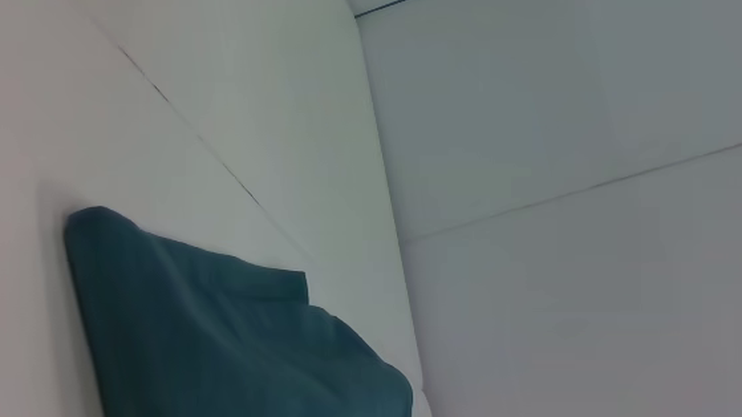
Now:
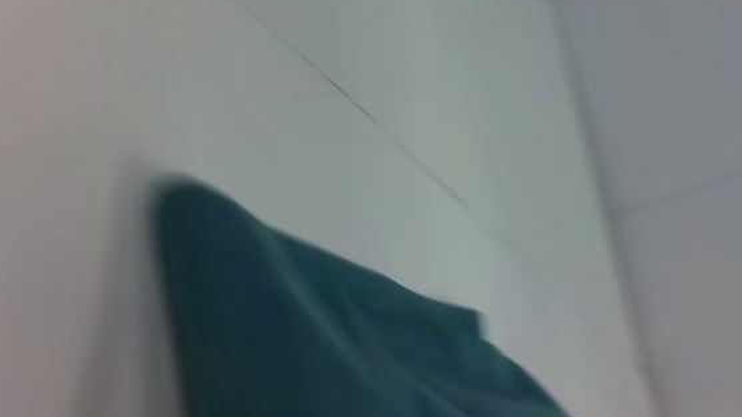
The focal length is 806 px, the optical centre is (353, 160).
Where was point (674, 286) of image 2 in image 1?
[436, 311]
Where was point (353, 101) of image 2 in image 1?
[135, 63]
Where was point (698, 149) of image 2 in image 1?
[469, 184]
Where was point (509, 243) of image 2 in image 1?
[284, 243]
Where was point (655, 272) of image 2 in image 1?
[419, 297]
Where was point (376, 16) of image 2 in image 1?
out of view
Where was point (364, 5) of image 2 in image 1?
out of view
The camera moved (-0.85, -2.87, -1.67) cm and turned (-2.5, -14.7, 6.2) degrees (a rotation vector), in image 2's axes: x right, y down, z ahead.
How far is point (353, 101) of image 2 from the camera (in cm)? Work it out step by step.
Match in image 1: (135, 63)
Lens distortion: small
Without the rotation = (135, 63) rotated by (2.5, 14.7, -6.2) degrees = (335, 44)
Parallax in y = 44 - 101 = -57 px
Pixels from centre = 44 - 160 = -116 px
Depth = (focal length * move down - pixels from centre * move ahead) / parallax = (806 * (-2.87) - (-116) * (-1.67)) / (-57) = (-2313.22 - 193.72) / (-57) = -2506.94 / (-57) = 44.0 cm
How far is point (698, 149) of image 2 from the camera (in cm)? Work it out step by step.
Match in image 1: (469, 184)
Lens distortion: small
Without the rotation = (469, 184) rotated by (2.5, 14.7, -6.2) degrees = (693, 124)
Parallax in y = 124 - 149 = -25 px
Pixels from centre = 124 - 160 = -36 px
Depth = (focal length * move down - pixels from centre * move ahead) / parallax = (806 * (-2.87) - (-36) * (-1.67)) / (-25) = (-2313.22 - 60.12) / (-25) = -2373.34 / (-25) = 94.9 cm
